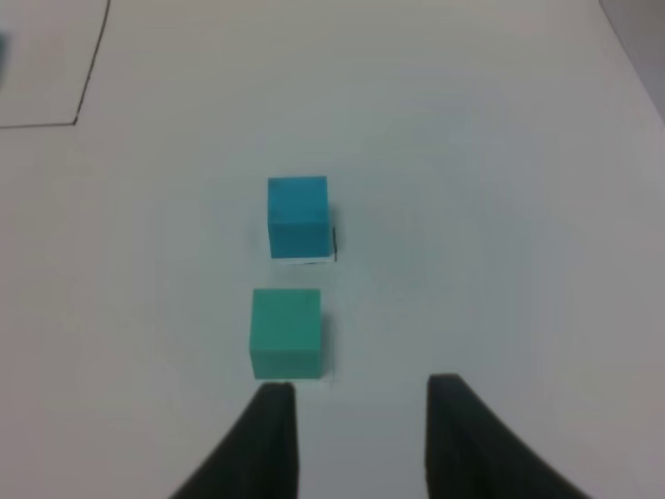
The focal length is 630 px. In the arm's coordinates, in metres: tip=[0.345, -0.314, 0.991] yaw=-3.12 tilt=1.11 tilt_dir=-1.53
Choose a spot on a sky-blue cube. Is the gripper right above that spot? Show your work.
Sky-blue cube: pixel (298, 215)
Going straight down, the gripper lands: below the picture
Gap right in the picture ~ -0.022 m
Gap up in the picture ~ 0.231 m
Picture right, in the arm's axes = (cos(yaw), sin(yaw)) = (cos(-3.12), sin(-3.12)) = (-1.000, -0.022)
Picture up, in the arm's axes = (-sin(yaw), cos(yaw)) = (0.022, -1.000)
Move = gap right * picture right + gap up * picture up = -0.022 * (-1.000, -0.022) + 0.231 * (0.022, -1.000) = (0.027, -0.231) m
Goal = tip + move = (0.345, -0.314) + (0.027, -0.231) = (0.372, -0.545) m
Length of the move = sqrt(0.027**2 + (-0.231)**2) = 0.233 m
Lined up (within 0.02 m)? 0.233 >= 0.02, so no
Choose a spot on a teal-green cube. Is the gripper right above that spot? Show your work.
Teal-green cube: pixel (286, 333)
Going straight down, the gripper lands: below the picture
Gap right in the picture ~ -0.028 m
Gap up in the picture ~ 0.146 m
Picture right, in the arm's axes = (cos(yaw), sin(yaw)) = (cos(-3.12), sin(-3.12)) = (-1.000, -0.022)
Picture up, in the arm's axes = (-sin(yaw), cos(yaw)) = (0.022, -1.000)
Move = gap right * picture right + gap up * picture up = -0.028 * (-1.000, -0.022) + 0.146 * (0.022, -1.000) = (0.031, -0.145) m
Goal = tip + move = (0.345, -0.314) + (0.031, -0.145) = (0.376, -0.459) m
Length of the move = sqrt(0.031**2 + (-0.145)**2) = 0.148 m
Lined up (within 0.02 m)? 0.148 >= 0.02, so no
